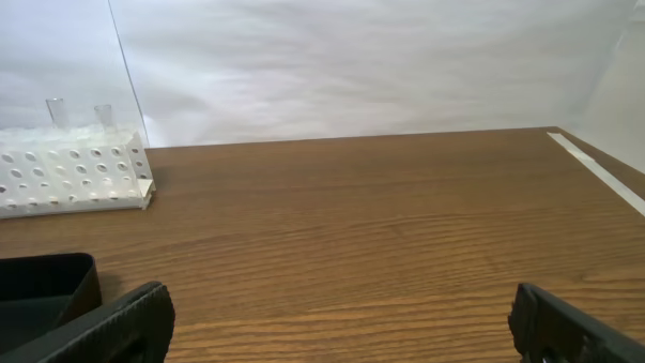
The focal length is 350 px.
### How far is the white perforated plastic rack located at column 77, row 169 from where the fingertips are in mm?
433

